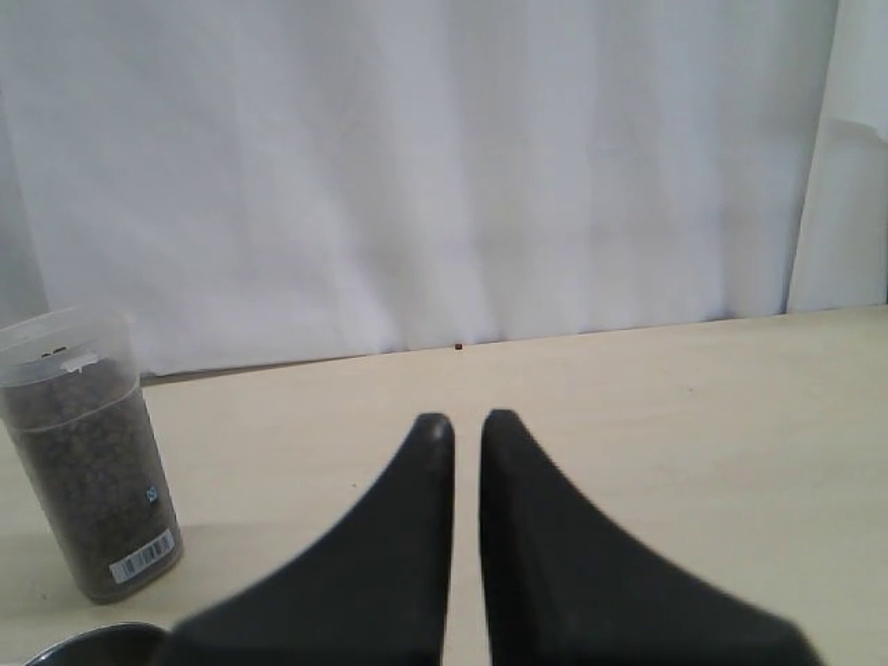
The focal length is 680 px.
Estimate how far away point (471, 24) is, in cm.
61.3
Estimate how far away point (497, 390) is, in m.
0.635
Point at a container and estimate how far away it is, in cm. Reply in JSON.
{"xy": [72, 405], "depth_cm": 38.0}
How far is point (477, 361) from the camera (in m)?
0.696
